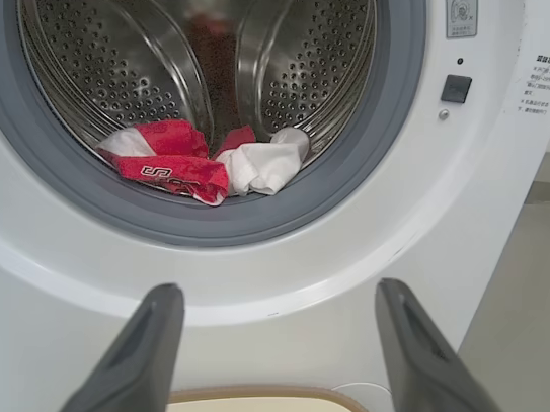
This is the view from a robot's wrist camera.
- the spot at pixel (26, 350) compared to the spot at pixel (243, 374), nearer: spot at pixel (26, 350)
- the spot at pixel (485, 360) vs the spot at pixel (422, 223) closest: spot at pixel (422, 223)
- measured distance the spot at pixel (34, 279) to the spot at pixel (302, 143) (cm): 27
